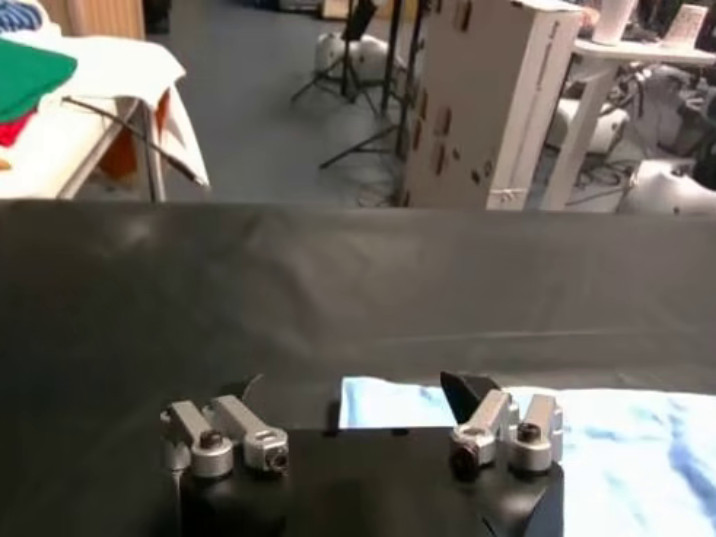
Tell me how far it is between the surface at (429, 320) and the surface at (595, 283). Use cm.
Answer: My estimate is 15 cm.
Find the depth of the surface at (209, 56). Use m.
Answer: It's about 3.73 m away.
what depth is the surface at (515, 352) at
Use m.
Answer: Estimated at 0.32 m.
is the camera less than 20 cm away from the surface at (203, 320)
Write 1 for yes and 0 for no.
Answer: 0
